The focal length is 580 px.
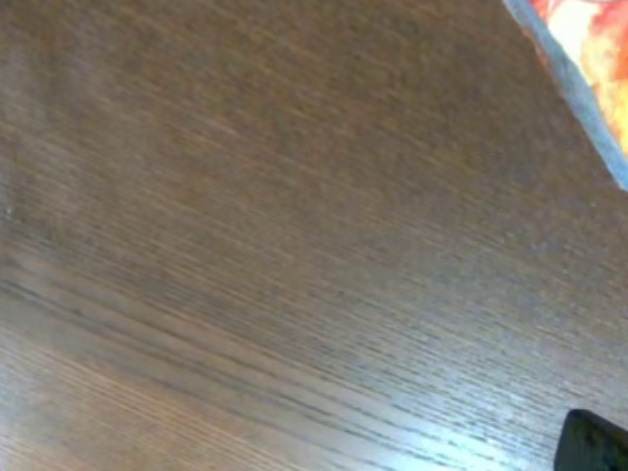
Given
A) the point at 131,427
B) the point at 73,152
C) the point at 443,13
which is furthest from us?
the point at 131,427

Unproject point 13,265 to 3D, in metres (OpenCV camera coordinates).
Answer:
(-0.104, 0.010, 0.192)

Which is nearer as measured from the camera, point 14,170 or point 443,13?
point 443,13

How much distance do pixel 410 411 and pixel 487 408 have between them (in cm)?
2.6

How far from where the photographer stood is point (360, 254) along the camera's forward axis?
17.9 centimetres

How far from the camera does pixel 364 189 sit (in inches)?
6.78

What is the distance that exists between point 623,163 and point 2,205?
0.182 metres

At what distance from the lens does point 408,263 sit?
0.179 metres

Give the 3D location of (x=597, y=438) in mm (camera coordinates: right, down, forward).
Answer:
(42, 30, 87)

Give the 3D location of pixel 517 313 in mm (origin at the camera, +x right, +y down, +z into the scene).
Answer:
(63, 24, 181)

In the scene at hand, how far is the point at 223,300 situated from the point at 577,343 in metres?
0.113

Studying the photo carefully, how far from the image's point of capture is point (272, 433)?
0.205 metres

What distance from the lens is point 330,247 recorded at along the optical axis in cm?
17.9

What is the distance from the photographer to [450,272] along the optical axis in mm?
179

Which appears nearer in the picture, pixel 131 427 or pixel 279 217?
pixel 279 217

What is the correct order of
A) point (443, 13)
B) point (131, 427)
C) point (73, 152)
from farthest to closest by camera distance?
point (131, 427), point (73, 152), point (443, 13)

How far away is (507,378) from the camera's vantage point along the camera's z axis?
189 millimetres

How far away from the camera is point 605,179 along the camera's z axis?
165 millimetres

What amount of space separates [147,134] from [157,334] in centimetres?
6.9

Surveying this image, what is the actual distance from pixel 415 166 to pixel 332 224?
0.099 feet

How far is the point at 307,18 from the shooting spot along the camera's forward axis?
0.157 metres

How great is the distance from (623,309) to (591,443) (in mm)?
104
